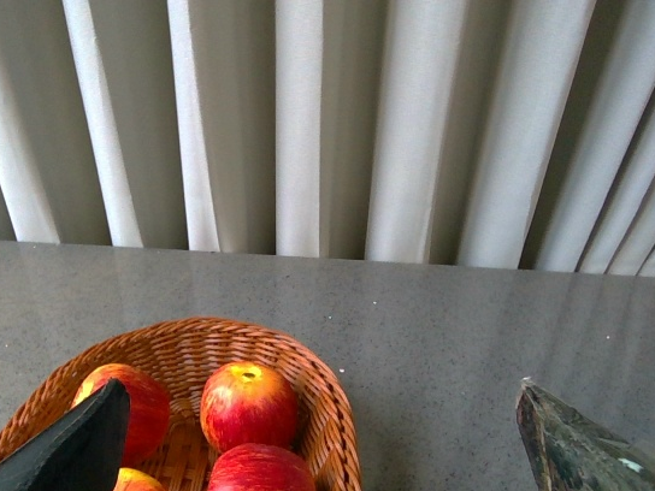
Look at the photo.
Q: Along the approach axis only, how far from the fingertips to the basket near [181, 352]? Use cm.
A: 27.1 centimeters.
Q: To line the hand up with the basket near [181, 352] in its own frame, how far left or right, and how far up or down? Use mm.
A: Left: 93 millimeters and down: 189 millimeters.
